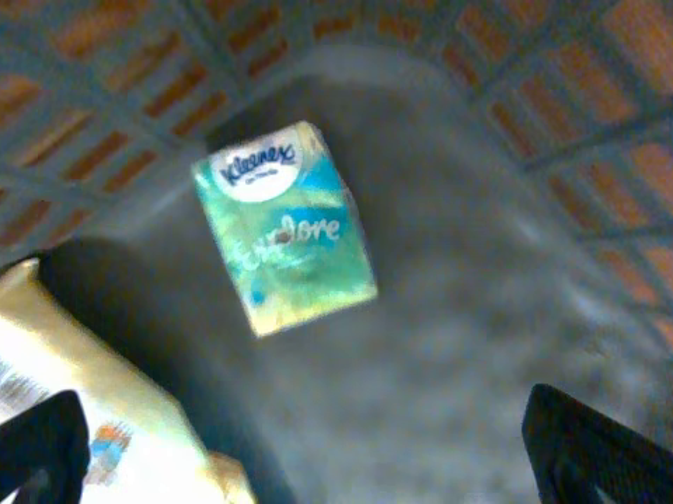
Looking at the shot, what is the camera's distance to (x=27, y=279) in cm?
18.7

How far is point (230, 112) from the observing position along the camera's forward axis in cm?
19.9

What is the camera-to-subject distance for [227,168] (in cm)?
17.8

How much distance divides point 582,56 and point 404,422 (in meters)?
0.154

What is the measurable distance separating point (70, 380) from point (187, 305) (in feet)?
0.181

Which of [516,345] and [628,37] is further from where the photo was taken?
[516,345]

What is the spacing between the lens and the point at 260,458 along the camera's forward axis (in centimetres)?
20.5

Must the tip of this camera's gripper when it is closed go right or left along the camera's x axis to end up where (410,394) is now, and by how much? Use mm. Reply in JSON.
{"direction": "right", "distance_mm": 39}

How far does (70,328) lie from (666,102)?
21.7cm

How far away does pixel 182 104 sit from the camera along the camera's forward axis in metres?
0.182

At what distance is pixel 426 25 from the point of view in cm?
17.7

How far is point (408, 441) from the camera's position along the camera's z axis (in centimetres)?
20.4

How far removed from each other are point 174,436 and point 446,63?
0.189m

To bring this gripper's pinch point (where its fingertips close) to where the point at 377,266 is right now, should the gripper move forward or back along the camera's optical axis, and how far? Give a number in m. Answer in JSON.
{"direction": "forward", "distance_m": 0.104}

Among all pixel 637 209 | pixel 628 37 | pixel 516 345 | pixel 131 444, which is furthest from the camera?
pixel 516 345

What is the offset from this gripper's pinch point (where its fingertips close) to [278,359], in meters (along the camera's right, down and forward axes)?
(-0.020, 0.014, 0.109)

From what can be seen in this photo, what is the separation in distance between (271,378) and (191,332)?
4.2 cm

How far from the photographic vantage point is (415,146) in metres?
0.196

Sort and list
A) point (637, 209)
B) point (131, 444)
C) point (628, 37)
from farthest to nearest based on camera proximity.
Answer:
point (131, 444)
point (637, 209)
point (628, 37)

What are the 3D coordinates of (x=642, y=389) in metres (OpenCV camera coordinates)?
(0.127, 0.057, 0.196)

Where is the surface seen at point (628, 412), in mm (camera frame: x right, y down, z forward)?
(122, 68, 197)

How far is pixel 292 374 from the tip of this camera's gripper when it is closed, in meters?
0.112

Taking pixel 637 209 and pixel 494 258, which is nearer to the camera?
pixel 637 209

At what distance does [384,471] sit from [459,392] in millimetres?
49

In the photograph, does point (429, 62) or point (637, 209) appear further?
point (429, 62)

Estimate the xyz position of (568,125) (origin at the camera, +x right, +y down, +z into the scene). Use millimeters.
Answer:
(78, -43, 159)

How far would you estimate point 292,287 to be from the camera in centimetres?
18.4
